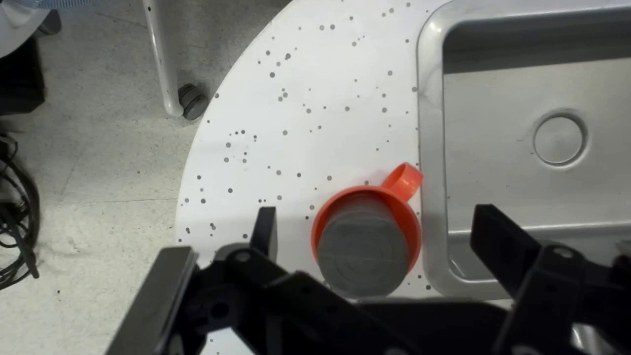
**Estimate depth: the orange mug located at column 413, row 232.**
About 18.0cm

**Which object lies further away from the lens, the grey sink basin located at column 431, row 148 or the grey cylinder located at column 364, row 254?**
The grey sink basin

**What is the distance between the camera and the spot at pixel column 59, row 218?**
About 83.1cm

**depth from camera for the spot at pixel column 214, row 58**
About 76.8cm

**Looking at this photo, would you say the spot at pixel column 82, row 182 is nearer to the camera than the spot at pixel column 356, row 232?**
No

**how far is the grey cylinder located at column 364, row 254 from the orange mug located at column 413, row 232 in real life**
About 3.5cm

**distance from camera to the spot at pixel column 576, row 223?**
About 28.6cm

